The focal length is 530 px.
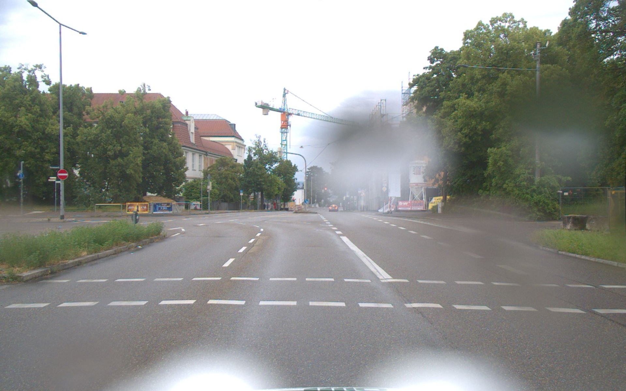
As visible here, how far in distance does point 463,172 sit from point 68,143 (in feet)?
132

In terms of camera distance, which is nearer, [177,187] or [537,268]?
[537,268]

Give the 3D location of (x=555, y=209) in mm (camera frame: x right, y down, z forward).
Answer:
(15243, 1028, 33882)

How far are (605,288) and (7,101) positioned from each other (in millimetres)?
52455

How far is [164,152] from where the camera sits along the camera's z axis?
188ft

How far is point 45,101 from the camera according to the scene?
163ft

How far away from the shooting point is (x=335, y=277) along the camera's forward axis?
987 cm

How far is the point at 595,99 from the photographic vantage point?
1981cm

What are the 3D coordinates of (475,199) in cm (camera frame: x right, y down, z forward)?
(1282, 60, 4299)

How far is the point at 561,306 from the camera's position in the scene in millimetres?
7678

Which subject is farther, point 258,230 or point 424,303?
point 258,230

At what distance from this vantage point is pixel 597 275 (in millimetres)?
11187

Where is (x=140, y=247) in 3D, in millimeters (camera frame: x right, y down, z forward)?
(-5400, 1606, 15988)

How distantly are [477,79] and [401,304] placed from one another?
38934mm

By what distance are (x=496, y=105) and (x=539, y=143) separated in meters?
4.52

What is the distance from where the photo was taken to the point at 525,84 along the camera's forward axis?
4120 cm

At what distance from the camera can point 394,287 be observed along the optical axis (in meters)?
9.04

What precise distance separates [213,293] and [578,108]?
17.1 metres

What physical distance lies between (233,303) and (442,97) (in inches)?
1493

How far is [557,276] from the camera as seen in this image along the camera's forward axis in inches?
427

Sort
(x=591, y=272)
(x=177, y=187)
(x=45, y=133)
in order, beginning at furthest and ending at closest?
1. (x=177, y=187)
2. (x=45, y=133)
3. (x=591, y=272)

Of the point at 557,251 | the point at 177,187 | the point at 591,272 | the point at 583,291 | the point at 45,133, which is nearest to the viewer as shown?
the point at 583,291

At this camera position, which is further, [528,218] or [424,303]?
[528,218]
